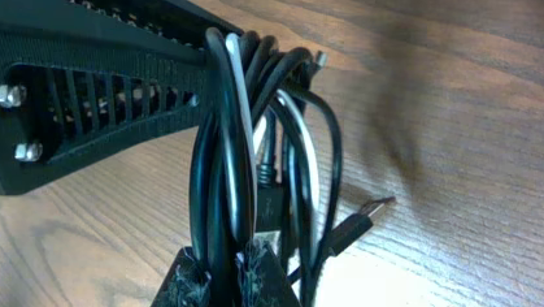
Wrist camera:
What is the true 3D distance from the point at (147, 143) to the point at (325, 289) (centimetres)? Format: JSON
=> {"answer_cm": 17.1}
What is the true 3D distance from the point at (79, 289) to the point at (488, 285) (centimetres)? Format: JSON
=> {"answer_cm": 31.2}
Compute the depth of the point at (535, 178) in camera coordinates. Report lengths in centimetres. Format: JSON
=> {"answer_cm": 20.7}
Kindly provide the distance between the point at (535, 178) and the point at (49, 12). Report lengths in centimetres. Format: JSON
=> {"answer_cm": 21.0}
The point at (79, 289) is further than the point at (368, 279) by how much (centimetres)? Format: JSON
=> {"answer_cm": 11.7}
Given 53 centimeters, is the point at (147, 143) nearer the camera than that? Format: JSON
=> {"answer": true}
